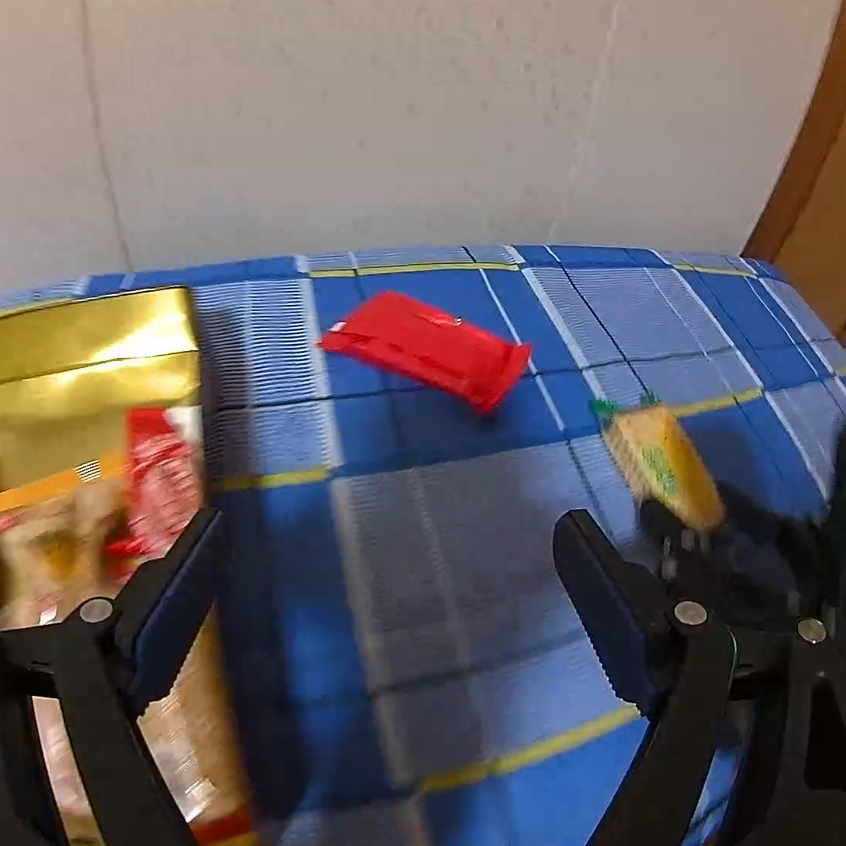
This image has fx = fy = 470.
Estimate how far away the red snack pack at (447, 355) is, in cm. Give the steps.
Real size ≈ 11.3 cm
Edges: (349, 315), (514, 383)
Size in pixels = √((514 − 349)² + (383 − 315)²) = 178 px
Distance = focal length × real size ÷ size in pixels = 470 × 11.3 ÷ 178 = 29.8 cm
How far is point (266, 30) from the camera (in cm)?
24.5
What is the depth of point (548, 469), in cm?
24.8
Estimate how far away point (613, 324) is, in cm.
33.4
